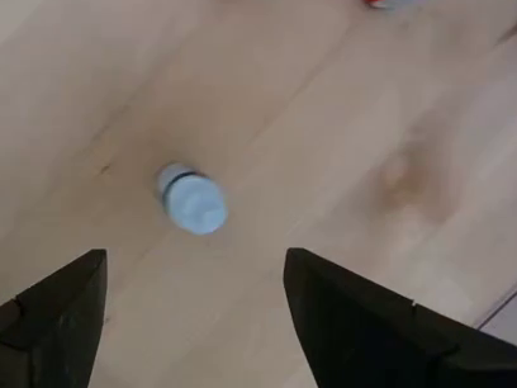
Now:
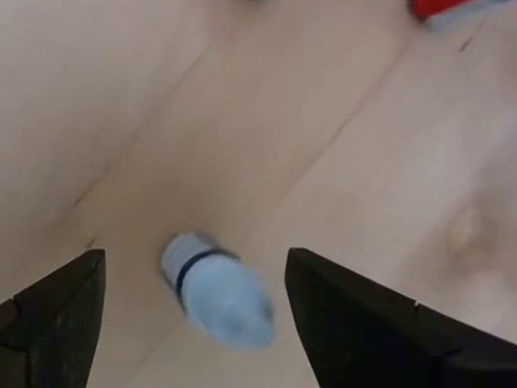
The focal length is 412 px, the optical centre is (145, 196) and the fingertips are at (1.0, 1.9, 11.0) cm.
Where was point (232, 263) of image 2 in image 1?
[206, 182]
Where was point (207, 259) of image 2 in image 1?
[187, 178]
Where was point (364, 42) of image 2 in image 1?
[322, 21]
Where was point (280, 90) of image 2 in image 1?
[253, 57]
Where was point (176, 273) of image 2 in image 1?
[164, 187]
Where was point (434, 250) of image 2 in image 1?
[369, 188]
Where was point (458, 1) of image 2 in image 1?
out of view
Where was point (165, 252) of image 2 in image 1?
[159, 176]
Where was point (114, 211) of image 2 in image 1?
[122, 146]
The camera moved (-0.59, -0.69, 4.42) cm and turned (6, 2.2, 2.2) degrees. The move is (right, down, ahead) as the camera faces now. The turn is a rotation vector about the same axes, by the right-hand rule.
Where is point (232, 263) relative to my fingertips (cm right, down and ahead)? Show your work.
Same point in image 1: (206, 182)
Lens distortion: small
With the camera's turn undone = (206, 182) rotated by (-6, -2.2, -2.2) degrees = (190, 223)
Disparity in x = 190 − 232 = -42 px
Pixels from centre = 190 − 145 = 45 px
Depth = (focal length × move right − pixels from centre × move ahead) / disparity = (412 × (-0.59) − 45 × 4.42) / (-42) = (-243.08 − 198.9) / (-42) = -441.98 / (-42) = 10.5 cm
Right of the camera = (x − centre x) × depth / focal length = (232 − 145) × 10.5 / 412 = 2.2 cm
Down from the camera = (y − centre y) × depth / focal length = (263 − 196) × 10.5 / 412 = 1.7 cm
From the fingertips = (right, down, depth) − fingertips = (2.2, 1.7, 10.5) − (1.0, 1.9, 11.0) = (1.2, -0.2, -0.5) cm
Between the fingers? yes
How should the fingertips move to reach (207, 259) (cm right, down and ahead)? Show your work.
Same point in image 1: (187, 178)
Lens distortion: small
With the camera's turn undone = (187, 178) rotated by (-6, -2.2, -2.2) degrees = (171, 220)
Disparity in y = 220 − 259 = -39 px
Pixels from centre = 220 − 196 = 24 px
Depth = (focal length × move down − pixels from centre × move ahead) / disparity = (412 × (-0.69) − 24 × 4.42) / (-39) = (-284.28 − 106.08) / (-39) = -390.36 / (-39) = 10.0 cm
Right of the camera = (x − centre x) × depth / focal length = (207 − 145) × 10.0 / 412 = 1.5 cm
Down from the camera = (y − centre y) × depth / focal length = (259 − 196) × 10.0 / 412 = 1.5 cm
From the fingertips = (right, down, depth) − fingertips = (1.5, 1.5, 10.0) − (1.0, 1.9, 11.0) = (0.5, -0.4, -1.0) cm
Between the fingers? yes
